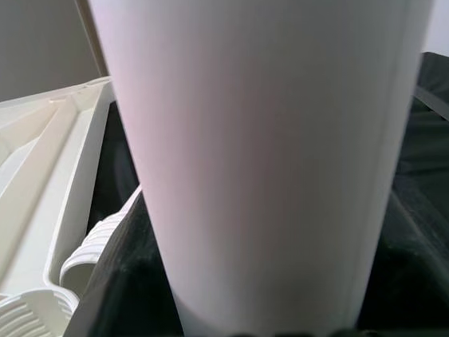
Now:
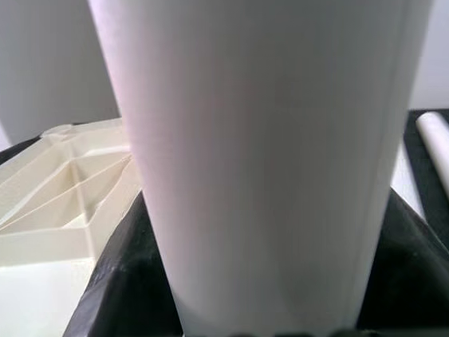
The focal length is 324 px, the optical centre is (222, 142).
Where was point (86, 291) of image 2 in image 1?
on the gripper
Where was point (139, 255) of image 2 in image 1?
on the gripper
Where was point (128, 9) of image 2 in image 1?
moved
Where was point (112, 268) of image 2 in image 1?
on the gripper
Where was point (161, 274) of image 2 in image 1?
on the gripper
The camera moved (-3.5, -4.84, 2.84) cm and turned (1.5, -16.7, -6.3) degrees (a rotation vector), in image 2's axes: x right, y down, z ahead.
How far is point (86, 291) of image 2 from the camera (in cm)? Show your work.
In image 1: it moves with the camera, so can't triangulate
Depth by eye ≈ 6.0 cm
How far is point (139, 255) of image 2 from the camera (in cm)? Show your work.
In image 1: it moves with the camera, so can't triangulate
Depth by eye ≈ 5.9 cm
